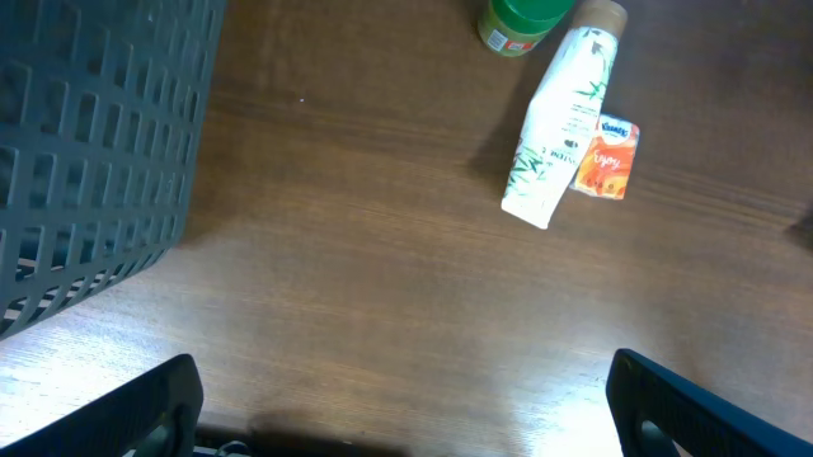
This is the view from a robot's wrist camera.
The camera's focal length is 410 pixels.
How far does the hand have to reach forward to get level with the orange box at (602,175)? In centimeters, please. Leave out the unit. 31.2
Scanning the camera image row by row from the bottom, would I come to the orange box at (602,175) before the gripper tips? no
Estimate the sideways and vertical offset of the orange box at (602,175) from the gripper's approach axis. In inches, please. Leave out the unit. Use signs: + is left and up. (-7.4, -2.2)
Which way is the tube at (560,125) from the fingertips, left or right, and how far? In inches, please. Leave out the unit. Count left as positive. -5.7
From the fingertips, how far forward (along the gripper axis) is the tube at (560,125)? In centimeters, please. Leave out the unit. 32.2
